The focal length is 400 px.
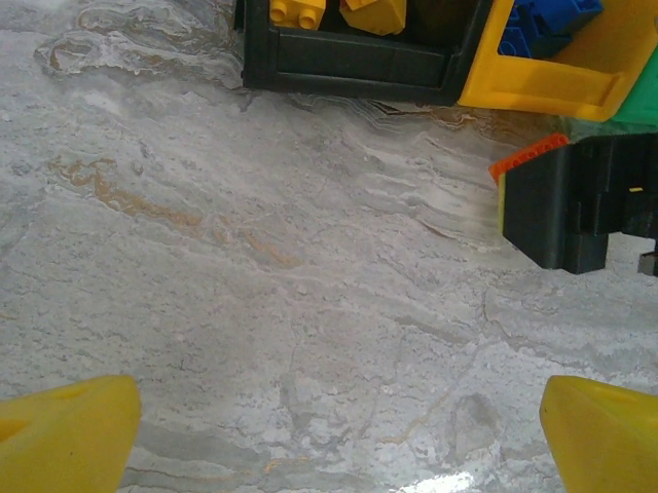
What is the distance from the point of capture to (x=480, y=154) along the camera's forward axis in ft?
0.859

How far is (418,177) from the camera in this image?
24.3 cm

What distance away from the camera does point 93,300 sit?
0.574 ft

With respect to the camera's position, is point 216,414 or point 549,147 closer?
point 216,414

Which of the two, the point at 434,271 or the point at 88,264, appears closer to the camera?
the point at 88,264

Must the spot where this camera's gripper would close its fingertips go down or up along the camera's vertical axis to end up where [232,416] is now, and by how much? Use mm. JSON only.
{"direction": "down", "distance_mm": 41}

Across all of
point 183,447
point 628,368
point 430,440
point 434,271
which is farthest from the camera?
point 628,368

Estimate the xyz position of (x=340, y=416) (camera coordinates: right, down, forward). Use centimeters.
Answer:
(0.3, 8.2, 19.5)

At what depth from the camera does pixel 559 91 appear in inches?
9.57

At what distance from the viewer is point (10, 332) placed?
16.3 cm

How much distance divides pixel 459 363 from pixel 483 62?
164 millimetres

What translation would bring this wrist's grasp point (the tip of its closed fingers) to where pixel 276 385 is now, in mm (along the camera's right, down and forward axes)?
(-29, 30, 97)

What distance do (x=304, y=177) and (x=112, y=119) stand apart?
0.324 ft

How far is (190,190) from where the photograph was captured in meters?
0.200

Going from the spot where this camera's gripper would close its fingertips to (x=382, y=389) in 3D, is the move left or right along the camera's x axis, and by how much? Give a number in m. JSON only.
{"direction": "right", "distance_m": 0.024}

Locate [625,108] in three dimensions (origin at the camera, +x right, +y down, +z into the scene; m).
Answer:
(0.191, -0.091, 0.261)

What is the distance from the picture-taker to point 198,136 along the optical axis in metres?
0.207

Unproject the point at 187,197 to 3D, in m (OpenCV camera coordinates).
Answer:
(-0.072, -0.024, 0.198)

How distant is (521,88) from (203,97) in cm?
18.1

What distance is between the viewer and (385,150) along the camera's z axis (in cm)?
24.0

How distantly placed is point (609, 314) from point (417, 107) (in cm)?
18.5

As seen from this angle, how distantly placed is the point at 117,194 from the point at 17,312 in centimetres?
6.4

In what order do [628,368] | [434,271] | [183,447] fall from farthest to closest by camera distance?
[628,368]
[434,271]
[183,447]

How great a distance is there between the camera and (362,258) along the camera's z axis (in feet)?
0.718

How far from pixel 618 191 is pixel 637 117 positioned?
139mm

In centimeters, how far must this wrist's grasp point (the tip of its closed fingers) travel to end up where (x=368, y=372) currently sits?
11.7

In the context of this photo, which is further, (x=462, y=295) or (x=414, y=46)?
(x=462, y=295)
